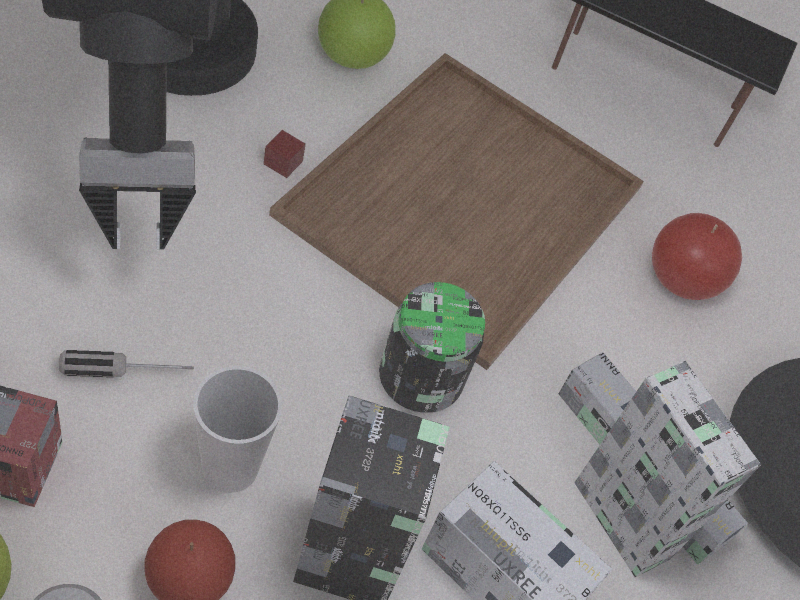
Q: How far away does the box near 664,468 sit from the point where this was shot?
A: 87.8 cm
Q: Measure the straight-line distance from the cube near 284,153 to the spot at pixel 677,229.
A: 38.0 cm
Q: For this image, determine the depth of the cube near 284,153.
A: 112.3 cm
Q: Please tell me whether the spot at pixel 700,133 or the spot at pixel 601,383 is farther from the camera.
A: the spot at pixel 700,133
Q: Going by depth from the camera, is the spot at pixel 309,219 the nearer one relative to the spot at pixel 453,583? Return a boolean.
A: false
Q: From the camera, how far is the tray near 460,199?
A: 116.2 cm
